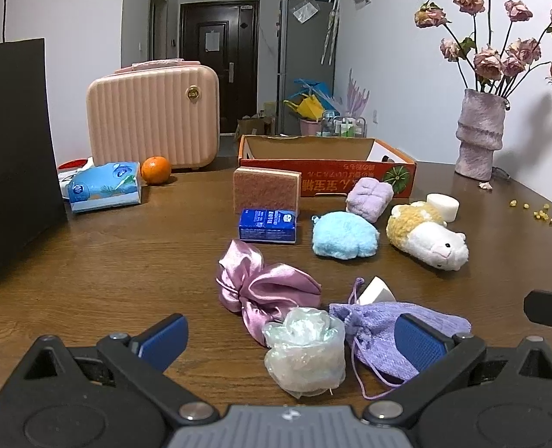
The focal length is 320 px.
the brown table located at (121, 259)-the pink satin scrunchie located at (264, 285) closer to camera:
The pink satin scrunchie
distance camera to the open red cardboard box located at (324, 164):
21.6 inches
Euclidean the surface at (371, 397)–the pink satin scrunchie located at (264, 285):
5.0 inches
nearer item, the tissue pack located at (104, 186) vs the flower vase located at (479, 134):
The tissue pack
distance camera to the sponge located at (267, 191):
18.8 inches
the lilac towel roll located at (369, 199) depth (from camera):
18.7 inches
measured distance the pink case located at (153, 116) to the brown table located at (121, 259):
15.0 inches
